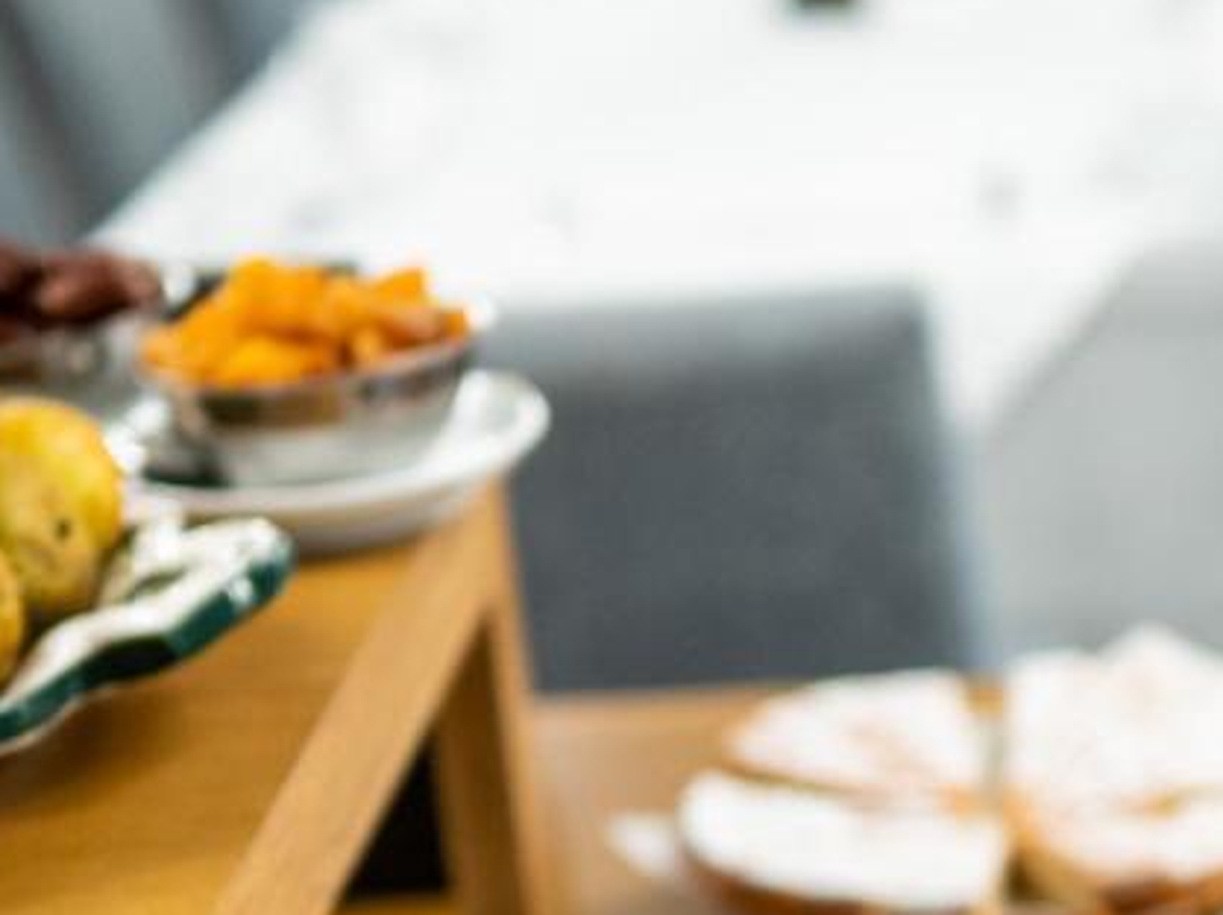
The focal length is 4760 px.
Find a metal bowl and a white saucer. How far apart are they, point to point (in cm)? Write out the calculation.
Metal bowl: at (324, 414), depth ≈ 174.0 cm
White saucer: at (382, 497), depth ≈ 172.3 cm
Difference in the image plane ≈ 3.9 cm
Depth difference = 174.0 − 172.3 = 1.7 cm
Distance = √(difference in the image plane² + depth difference²) = √(3.9² + 1.7²) = 4.3 cm
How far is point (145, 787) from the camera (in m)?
1.512
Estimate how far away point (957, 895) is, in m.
1.902
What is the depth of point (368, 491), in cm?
172.5
